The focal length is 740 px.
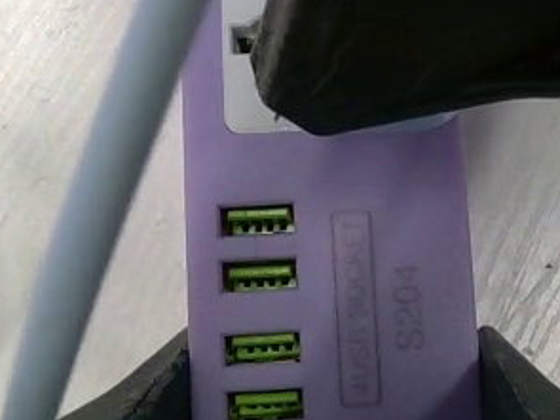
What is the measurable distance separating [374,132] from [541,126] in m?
0.05

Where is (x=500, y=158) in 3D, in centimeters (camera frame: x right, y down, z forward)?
(4.7, -1.1, 15.5)

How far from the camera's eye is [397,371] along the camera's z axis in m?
0.12

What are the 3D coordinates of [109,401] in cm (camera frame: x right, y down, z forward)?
(-2.4, 2.7, 10.8)

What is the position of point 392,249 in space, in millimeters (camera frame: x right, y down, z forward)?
(19, 7, 123)

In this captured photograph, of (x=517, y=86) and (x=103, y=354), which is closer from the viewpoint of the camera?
(x=517, y=86)

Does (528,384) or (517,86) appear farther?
(528,384)

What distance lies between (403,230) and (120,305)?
0.07 m

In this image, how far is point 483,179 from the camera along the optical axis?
0.15 metres

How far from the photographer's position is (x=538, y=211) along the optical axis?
153mm

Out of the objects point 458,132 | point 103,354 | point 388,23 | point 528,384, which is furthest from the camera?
point 103,354

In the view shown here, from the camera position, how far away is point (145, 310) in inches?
6.19

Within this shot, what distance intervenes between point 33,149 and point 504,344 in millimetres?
104

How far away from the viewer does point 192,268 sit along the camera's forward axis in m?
0.13

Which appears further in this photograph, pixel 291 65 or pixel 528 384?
pixel 528 384

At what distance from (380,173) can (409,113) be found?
0.04m

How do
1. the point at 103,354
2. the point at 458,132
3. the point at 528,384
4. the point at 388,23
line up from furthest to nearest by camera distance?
the point at 103,354, the point at 458,132, the point at 528,384, the point at 388,23

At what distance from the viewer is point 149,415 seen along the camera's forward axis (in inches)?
4.09

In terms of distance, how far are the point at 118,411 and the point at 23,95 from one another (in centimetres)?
8.6

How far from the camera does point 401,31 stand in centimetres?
7.0

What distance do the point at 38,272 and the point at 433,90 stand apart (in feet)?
0.34

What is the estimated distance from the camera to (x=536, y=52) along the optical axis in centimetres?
7.2

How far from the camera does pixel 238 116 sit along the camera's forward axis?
128mm
